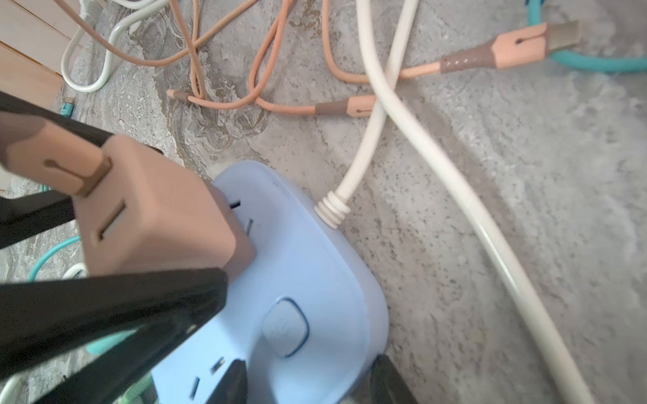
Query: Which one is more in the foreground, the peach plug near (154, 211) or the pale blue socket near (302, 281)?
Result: the peach plug
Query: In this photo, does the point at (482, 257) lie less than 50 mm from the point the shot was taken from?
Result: no
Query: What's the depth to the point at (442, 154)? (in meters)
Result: around 0.101 m
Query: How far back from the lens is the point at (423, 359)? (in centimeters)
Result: around 10.0 cm
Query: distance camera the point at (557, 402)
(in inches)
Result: around 3.3 in
